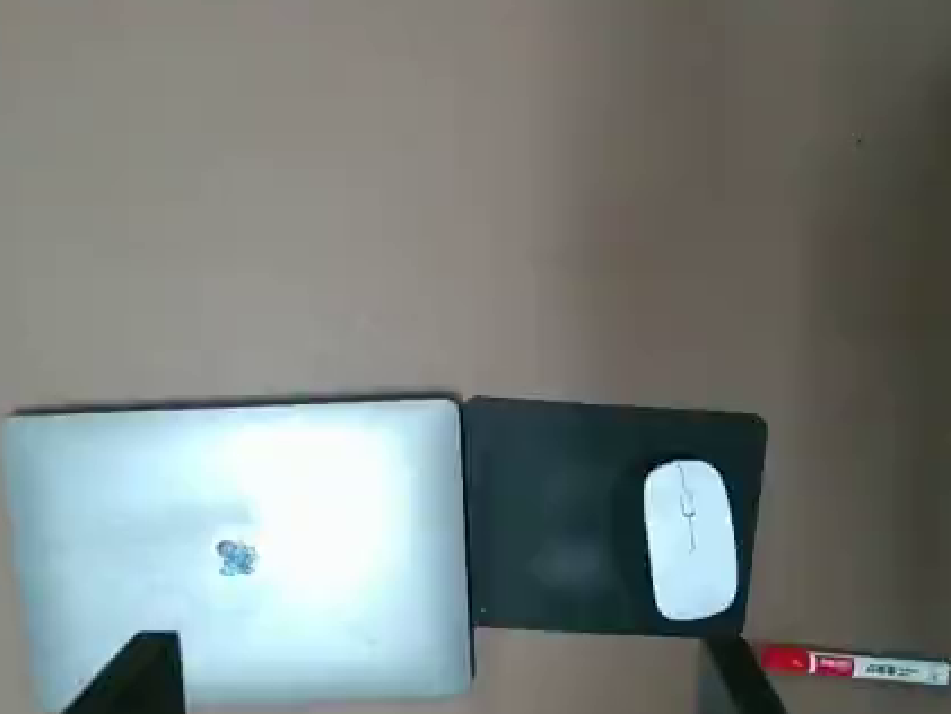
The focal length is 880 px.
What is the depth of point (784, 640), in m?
0.619
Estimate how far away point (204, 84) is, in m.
0.555
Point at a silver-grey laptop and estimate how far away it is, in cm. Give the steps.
Location: (292, 536)
Edges: (16, 563), (463, 546)
Size in the image = √((463 - 16)² + (563 - 546)²) = 447 px
Actual size ≈ 30.5 cm
Distance from the camera = focal length · actual size / size in the image = 880 · 30.5 / 447 = 60.0 cm
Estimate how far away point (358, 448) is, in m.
0.582
